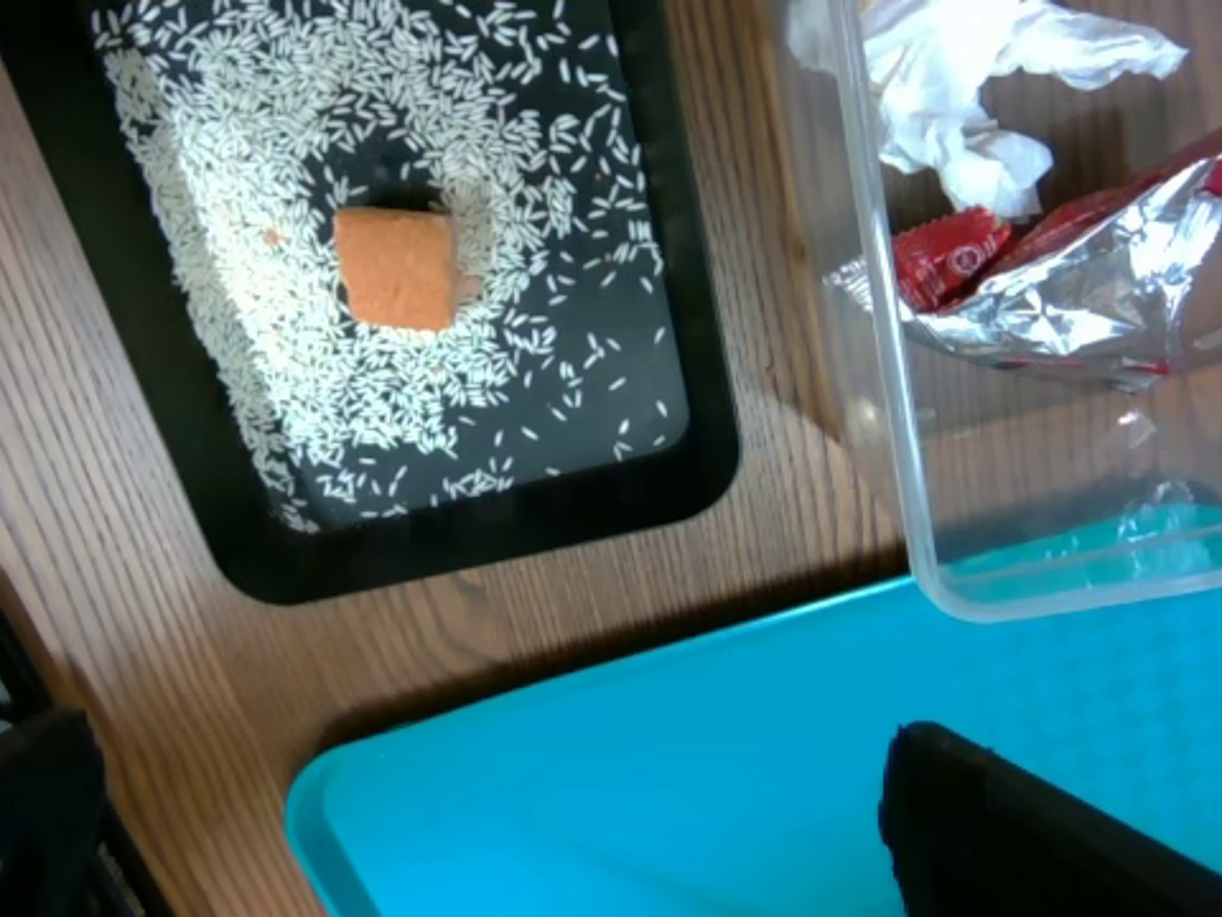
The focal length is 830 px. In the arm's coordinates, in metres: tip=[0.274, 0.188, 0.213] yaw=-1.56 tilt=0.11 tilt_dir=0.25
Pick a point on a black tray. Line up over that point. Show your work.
Black tray: at (283, 564)
Going straight down, the gripper lands at: (509, 351)
Gap right in the image ≈ -0.085 m
Gap up in the image ≈ -0.081 m
Image right, in the arm's axes = (cos(yaw), sin(yaw)) = (cos(-1.56), sin(-1.56)) = (0.011, -1.000)
Image up, in the arm's axes = (-sin(yaw), cos(yaw)) = (1.000, 0.011)
Move = gap right * image right + gap up * image up = -0.085 * (0.011, -1.000) + (-0.081) * (1.000, 0.011) = (-0.082, 0.084) m
Target = tip + move = (0.274, 0.188) + (-0.082, 0.084) = (0.192, 0.272) m
Length of the move = sqrt((-0.082)^2 + 0.084^2) = 0.117 m
Lined up before moving (within 0.02 m)? 0.117 >= 0.02, so no
